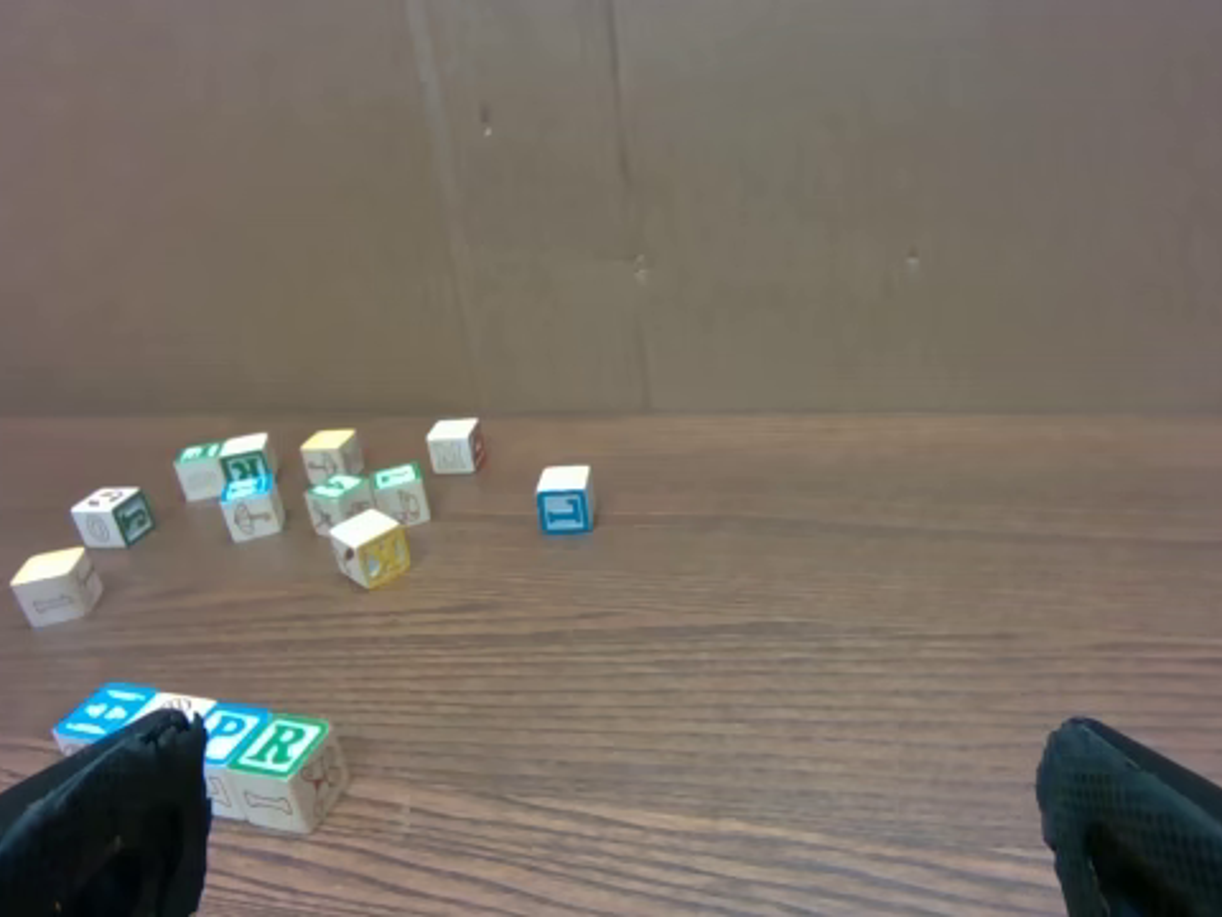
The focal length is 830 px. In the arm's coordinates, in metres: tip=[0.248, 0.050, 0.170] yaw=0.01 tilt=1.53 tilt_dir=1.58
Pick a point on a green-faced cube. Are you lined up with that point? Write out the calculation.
Green-faced cube: at (288, 773)
Spot straight below the gripper: below the picture
Error right in the picture ≈ -0.150 m
Error up in the picture ≈ 0.151 m
Picture right, in the arm's axes = (cos(yaw), sin(yaw)) = (cos(0.01), sin(0.01)) = (1.000, 0.010)
Picture up, in the arm's axes = (-sin(yaw), cos(yaw)) = (-0.010, 1.000)
Move = error right * picture right + error up * picture up = -0.150 * (1.000, 0.010) + 0.151 * (-0.010, 1.000) = (-0.152, 0.149) m
Target = tip + move = (0.248, 0.050) + (-0.152, 0.149) = (0.096, 0.199) m
Length of the move = sqrt((-0.152)^2 + 0.149^2) = 0.213 m
Lined up (within 0.02 m)? 0.213 >= 0.02, so no
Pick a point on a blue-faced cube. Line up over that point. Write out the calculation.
Blue-faced cube: at (566, 480)
Spot straight below the gripper: below the picture
Error right in the picture ≈ -0.065 m
Error up in the picture ≈ 0.368 m
Picture right, in the arm's axes = (cos(yaw), sin(yaw)) = (cos(0.01), sin(0.01)) = (1.000, 0.010)
Picture up, in the arm's axes = (-sin(yaw), cos(yaw)) = (-0.010, 1.000)
Move = error right * picture right + error up * picture up = -0.065 * (1.000, 0.010) + 0.368 * (-0.010, 1.000) = (-0.069, 0.367) m
Target = tip + move = (0.248, 0.050) + (-0.069, 0.367) = (0.179, 0.417) m
Length of the move = sqrt((-0.069)^2 + 0.367^2) = 0.373 m
Lined up already (within 0.02 m)? 0.373 >= 0.02, so no
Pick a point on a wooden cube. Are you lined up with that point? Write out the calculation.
Wooden cube: at (367, 538)
Spot straight below the gripper: below the picture
Error right in the picture ≈ -0.172 m
Error up in the picture ≈ 0.319 m
Picture right, in the arm's axes = (cos(yaw), sin(yaw)) = (cos(0.01), sin(0.01)) = (1.000, 0.010)
Picture up, in the arm's axes = (-sin(yaw), cos(yaw)) = (-0.010, 1.000)
Move = error right * picture right + error up * picture up = -0.172 * (1.000, 0.010) + 0.319 * (-0.010, 1.000) = (-0.175, 0.317) m
Target = tip + move = (0.248, 0.050) + (-0.175, 0.317) = (0.073, 0.367) m
Length of the move = sqrt((-0.175)^2 + 0.317^2) = 0.362 m
Lined up (within 0.02 m)? 0.362 >= 0.02, so no
